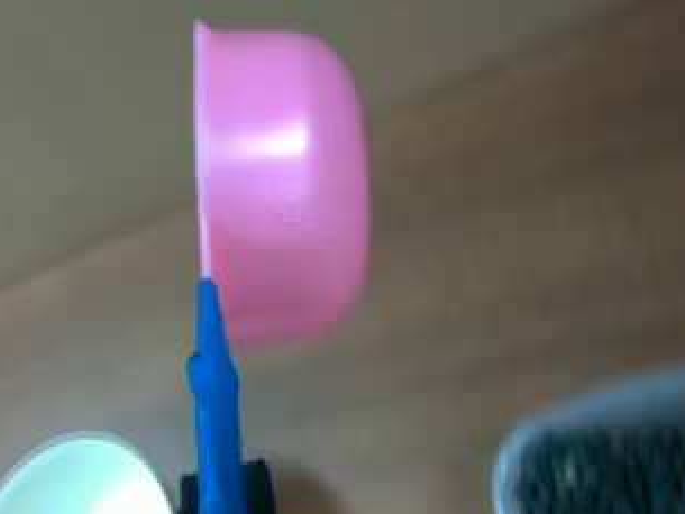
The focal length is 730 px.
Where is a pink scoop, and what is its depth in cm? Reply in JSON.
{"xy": [275, 106], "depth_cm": 13.9}
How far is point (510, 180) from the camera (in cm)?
50.6
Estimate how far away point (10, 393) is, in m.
0.675
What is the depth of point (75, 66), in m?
0.525
